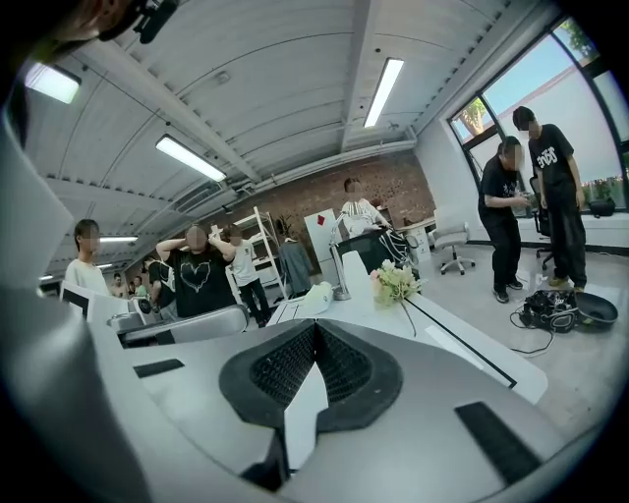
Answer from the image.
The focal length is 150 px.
What is the Euclidean distance between the flowers located at column 396, row 284 and the surface at column 289, row 132?
=> 269 cm
Which sits in front relative to the camera, the flowers located at column 396, row 284 or the surface at column 391, row 159?
=> the flowers located at column 396, row 284
Where along the depth axis is the surface at column 370, row 147, counting from the camera?
=> 262 cm
Does the surface at column 344, row 353 or the surface at column 268, row 160 sit farther from the camera?
=> the surface at column 268, row 160
Tell me how much more distant the surface at column 361, row 142 is than the surface at column 299, row 140.
=> 55 cm
Would you say the surface at column 289, row 132 sits under 440 cm away from the camera?
=> yes
Distance, the surface at column 361, row 142 to the surface at column 344, row 353?
=> 387 cm
Estimate the distance that separates the surface at column 268, row 160 and the surface at column 299, row 140.
=> 74 cm
